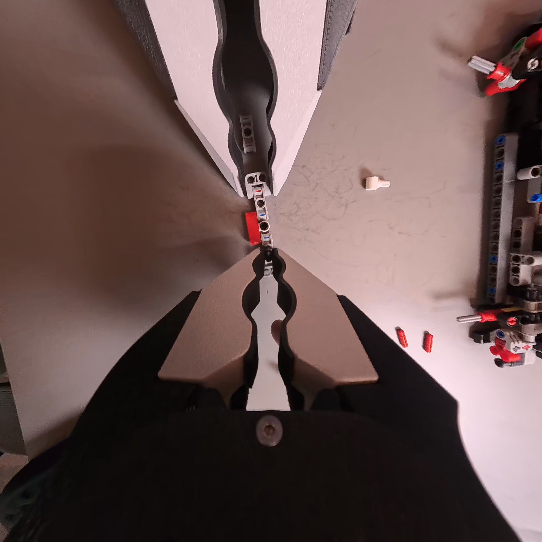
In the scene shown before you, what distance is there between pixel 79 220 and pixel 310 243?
0.169 m

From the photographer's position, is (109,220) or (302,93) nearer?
(302,93)

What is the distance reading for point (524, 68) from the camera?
12.7 centimetres

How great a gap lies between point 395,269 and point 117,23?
0.246 metres

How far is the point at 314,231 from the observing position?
0.169 metres

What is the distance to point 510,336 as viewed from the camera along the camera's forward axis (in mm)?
165

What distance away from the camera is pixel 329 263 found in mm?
174

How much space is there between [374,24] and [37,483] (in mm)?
417

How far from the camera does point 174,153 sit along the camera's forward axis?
0.513 ft

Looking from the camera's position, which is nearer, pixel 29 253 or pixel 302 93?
pixel 302 93

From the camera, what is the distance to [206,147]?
0.127 metres

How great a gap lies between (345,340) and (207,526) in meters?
0.055

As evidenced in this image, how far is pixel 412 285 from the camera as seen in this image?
0.586 ft

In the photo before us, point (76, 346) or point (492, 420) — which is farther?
point (492, 420)

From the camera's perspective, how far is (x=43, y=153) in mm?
155

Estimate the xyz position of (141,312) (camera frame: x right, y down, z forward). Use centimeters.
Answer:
(-10.2, 3.3, 17.9)

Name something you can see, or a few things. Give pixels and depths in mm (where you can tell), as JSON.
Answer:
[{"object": "black pin", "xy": [267, 251]}, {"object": "beam assembly", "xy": [262, 217], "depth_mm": 160}]

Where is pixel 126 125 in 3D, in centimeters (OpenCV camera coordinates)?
(-9.7, -9.8, 15.2)
